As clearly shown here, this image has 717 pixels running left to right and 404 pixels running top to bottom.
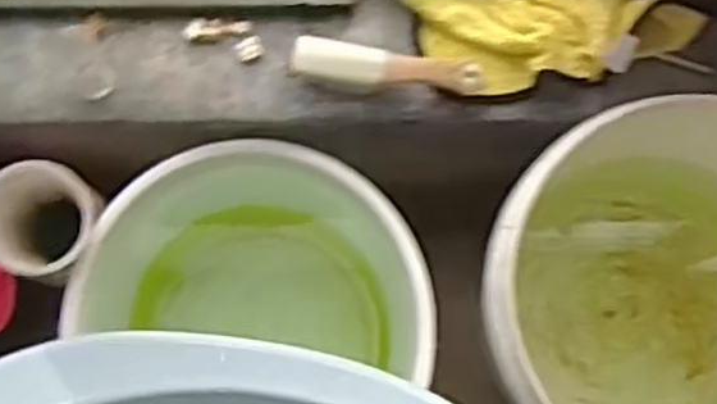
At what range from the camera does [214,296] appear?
0.981 metres

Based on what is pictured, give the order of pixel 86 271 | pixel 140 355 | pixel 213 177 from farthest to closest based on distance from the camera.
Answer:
pixel 213 177 > pixel 86 271 > pixel 140 355

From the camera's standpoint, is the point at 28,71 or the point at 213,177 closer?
the point at 28,71

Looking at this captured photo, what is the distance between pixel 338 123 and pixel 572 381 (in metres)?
0.390

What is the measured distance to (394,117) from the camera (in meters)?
0.806

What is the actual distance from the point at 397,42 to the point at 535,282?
1.080ft

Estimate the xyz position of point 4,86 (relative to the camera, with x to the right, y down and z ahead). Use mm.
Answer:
(-297, -96, 817)

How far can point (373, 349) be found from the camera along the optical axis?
3.332 feet

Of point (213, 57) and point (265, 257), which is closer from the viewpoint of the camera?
point (213, 57)

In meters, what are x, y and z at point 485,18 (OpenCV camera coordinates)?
(0.104, -0.149, 0.804)

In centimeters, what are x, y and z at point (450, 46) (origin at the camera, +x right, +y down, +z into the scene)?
(7.4, -12.6, 80.1)

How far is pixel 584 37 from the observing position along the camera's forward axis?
0.790 metres

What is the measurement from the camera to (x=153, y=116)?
0.806 m

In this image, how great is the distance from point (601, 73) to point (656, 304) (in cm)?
31.1

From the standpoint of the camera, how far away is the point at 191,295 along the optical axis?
0.975 metres

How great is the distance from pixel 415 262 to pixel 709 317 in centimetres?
35.6

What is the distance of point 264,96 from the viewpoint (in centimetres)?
80.9

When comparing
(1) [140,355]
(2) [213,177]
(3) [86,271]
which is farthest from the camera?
(2) [213,177]

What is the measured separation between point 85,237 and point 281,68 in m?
0.210

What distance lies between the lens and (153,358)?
38.4cm

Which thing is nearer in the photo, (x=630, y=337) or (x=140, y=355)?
(x=140, y=355)

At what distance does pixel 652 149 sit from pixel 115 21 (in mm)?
543

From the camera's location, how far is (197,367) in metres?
0.387
